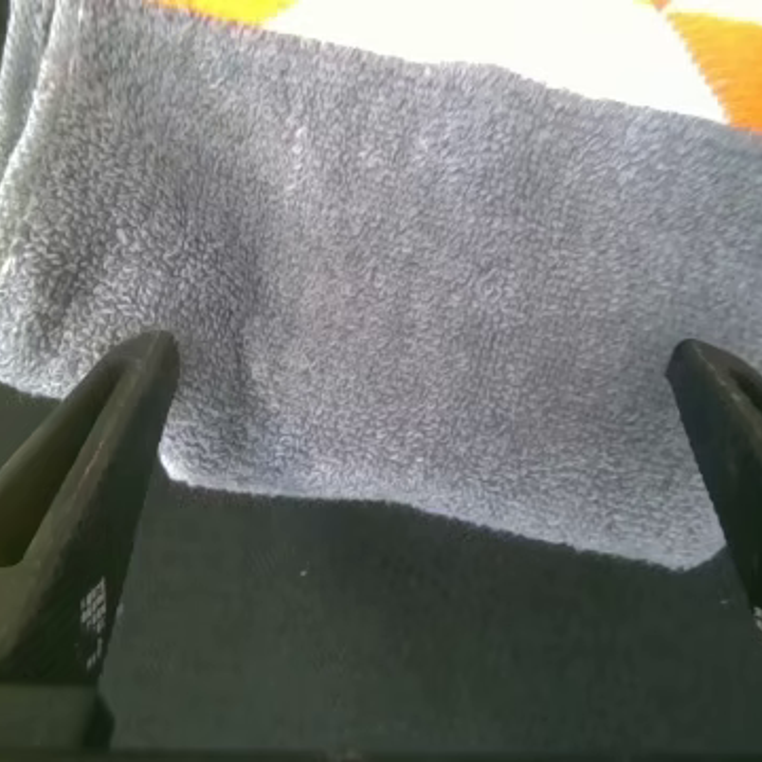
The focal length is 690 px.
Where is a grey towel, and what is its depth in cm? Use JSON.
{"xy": [428, 246], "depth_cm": 13.6}
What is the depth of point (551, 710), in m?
0.199
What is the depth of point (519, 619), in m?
0.195
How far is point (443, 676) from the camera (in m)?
0.199
